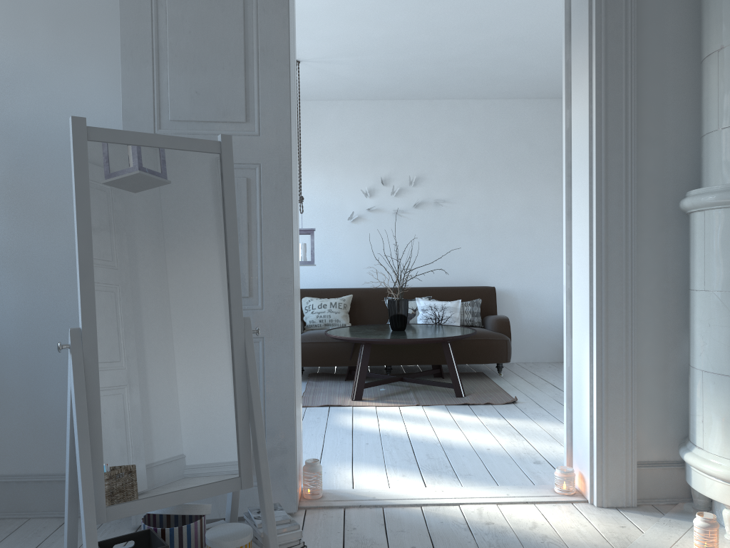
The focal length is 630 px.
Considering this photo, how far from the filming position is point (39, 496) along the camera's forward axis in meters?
2.73

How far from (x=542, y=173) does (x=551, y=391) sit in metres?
2.56

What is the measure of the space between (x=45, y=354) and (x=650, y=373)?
2638 mm

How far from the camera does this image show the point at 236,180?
260 cm

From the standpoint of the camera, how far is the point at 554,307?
22.2 feet

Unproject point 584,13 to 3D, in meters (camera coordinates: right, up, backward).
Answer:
(0.96, 1.19, -2.77)

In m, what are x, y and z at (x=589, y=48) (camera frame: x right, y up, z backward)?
(0.97, 1.02, -2.72)

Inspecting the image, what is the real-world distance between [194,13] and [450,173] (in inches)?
176

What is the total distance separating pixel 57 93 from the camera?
2.69 meters

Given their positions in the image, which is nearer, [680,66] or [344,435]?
[680,66]

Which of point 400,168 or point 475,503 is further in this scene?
point 400,168

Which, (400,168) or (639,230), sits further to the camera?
(400,168)

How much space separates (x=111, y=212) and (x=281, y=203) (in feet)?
2.94

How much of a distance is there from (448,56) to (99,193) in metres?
4.13

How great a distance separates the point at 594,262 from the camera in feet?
8.94

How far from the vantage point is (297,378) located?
9.31 ft

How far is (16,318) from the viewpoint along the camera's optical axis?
2.72m

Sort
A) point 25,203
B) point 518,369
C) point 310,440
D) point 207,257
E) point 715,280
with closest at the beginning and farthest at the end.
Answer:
point 207,257 < point 715,280 < point 25,203 < point 310,440 < point 518,369

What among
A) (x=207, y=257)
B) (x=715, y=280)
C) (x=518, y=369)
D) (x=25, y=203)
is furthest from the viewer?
(x=518, y=369)

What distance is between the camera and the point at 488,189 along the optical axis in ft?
22.1

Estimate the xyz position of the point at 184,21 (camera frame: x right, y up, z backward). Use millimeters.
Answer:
(-724, 1061, -2544)

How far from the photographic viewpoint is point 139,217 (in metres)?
1.88

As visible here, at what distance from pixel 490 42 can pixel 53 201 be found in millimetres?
3613
